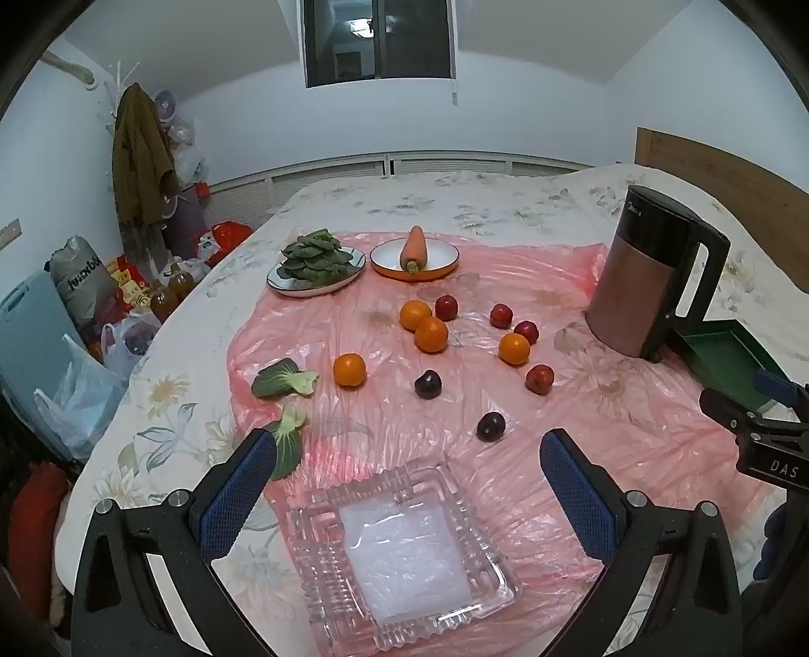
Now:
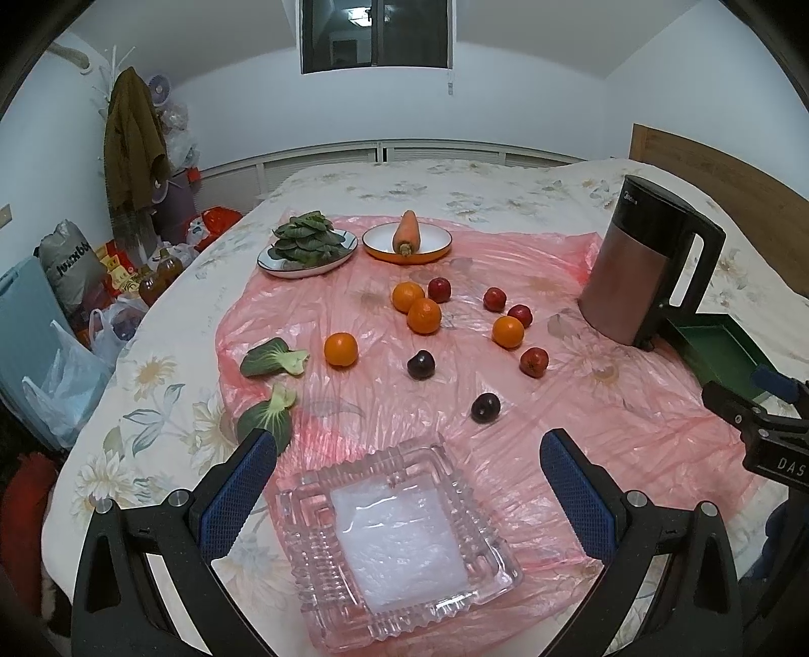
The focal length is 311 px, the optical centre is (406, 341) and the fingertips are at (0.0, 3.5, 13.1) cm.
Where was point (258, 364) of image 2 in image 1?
[269, 384]
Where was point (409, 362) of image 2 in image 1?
[416, 382]
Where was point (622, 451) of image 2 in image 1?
[626, 467]
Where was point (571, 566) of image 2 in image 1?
[572, 581]
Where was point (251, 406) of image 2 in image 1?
[262, 425]
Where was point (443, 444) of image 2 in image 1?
[448, 464]
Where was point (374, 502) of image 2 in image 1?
[381, 519]
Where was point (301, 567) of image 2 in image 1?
[311, 581]
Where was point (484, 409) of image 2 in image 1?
[489, 428]
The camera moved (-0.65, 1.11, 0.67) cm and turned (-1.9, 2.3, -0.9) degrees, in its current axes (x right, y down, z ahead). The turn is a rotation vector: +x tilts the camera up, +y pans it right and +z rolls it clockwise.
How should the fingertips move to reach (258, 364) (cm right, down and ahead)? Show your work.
In image 1: (269, 384)
Lens distortion: small
Without the rotation = (269, 384) rotated by (1.9, -2.3, 0.9) degrees = (254, 372)
Disparity in y = 372 - 364 = 8 px, too small to triangulate
Depth: about 32.3 cm
Right of the camera: about -16.7 cm
Down from the camera: about 2.6 cm
Offset = (right, down, depth) - fingertips = (-16.7, 2.6, 32.3) - (0.0, 3.5, 13.1) = (-16.7, -0.9, 19.2) cm
If I closed now, would that point be between the fingertips? no
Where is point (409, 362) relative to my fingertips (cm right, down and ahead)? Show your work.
In image 1: (416, 382)
Lens distortion: small
Without the rotation = (416, 382) rotated by (1.9, -2.3, 0.9) degrees = (403, 372)
Disparity in y = 372 - 362 = 10 px
Pixels from centre = 372 - 341 = 31 px
Depth = (focal length * move down - pixels from centre * move ahead) / disparity = (311 * 1.11 - 31 * 0.67) / 10 = (345.21 - 20.77) / 10 = 324.44 / 10 = 32.4 cm
Right of the camera = (x - centre x) * depth / focal length = (409 - 406) * 32.4 / 311 = 0.3 cm
Down from the camera = (y - centre y) * depth / focal length = (362 - 341) * 32.4 / 311 = 2.2 cm
Offset = (right, down, depth) - fingertips = (0.3, 2.2, 32.4) - (0.0, 3.5, 13.1) = (0.3, -1.3, 19.3) cm
If I closed now, would that point be between the fingertips? no
